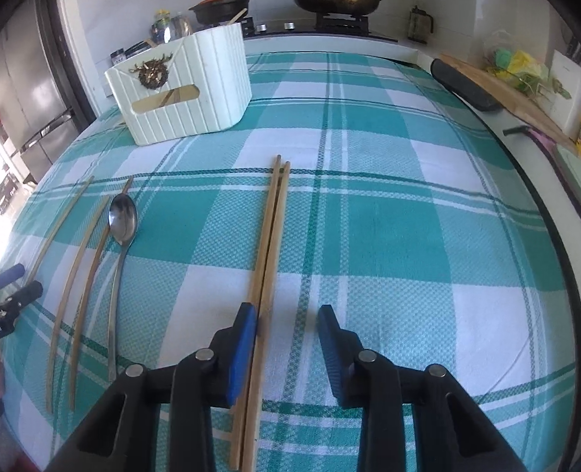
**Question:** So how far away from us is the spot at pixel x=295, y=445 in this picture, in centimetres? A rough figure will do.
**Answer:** 8 cm.

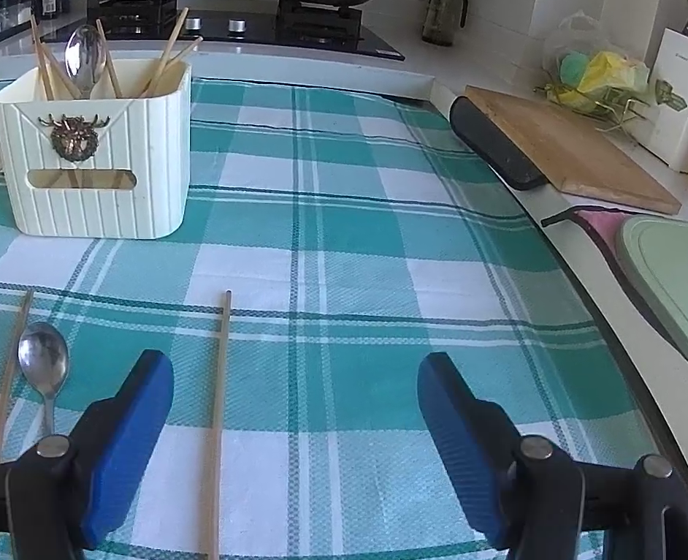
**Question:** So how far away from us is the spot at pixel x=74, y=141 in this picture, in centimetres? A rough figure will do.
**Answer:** 28 cm.

